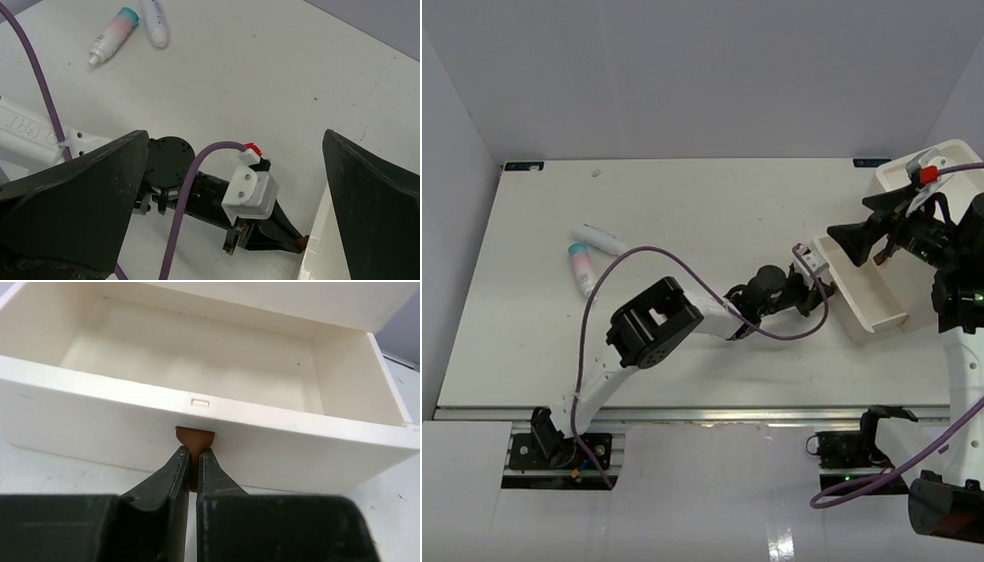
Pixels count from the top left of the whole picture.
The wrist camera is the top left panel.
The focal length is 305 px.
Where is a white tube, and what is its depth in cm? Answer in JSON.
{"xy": [156, 21], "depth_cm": 66.4}
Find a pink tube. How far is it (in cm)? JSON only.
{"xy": [113, 34], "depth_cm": 64.8}
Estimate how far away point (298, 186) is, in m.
0.50
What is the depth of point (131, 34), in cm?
69.8
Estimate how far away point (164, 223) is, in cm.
47.3
